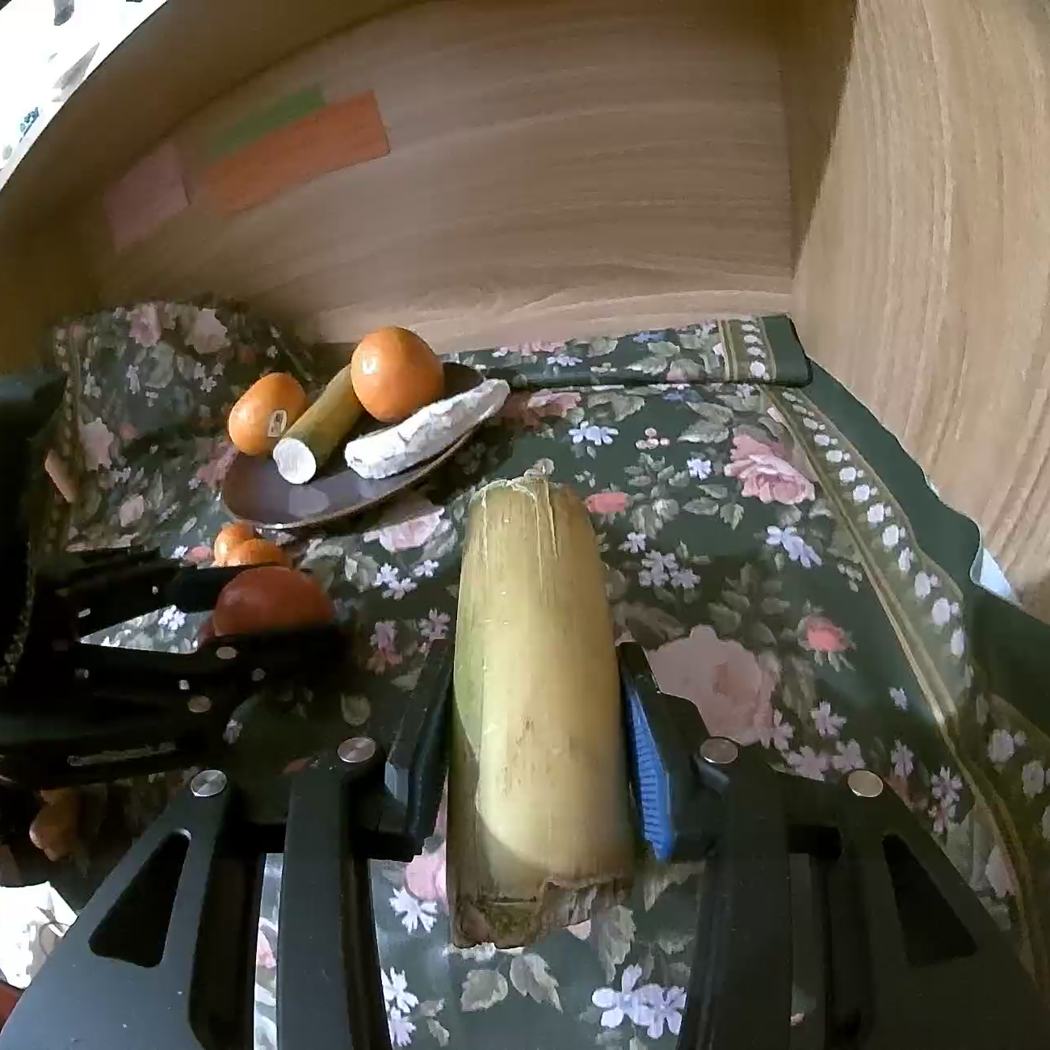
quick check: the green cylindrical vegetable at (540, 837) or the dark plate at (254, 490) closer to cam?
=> green cylindrical vegetable
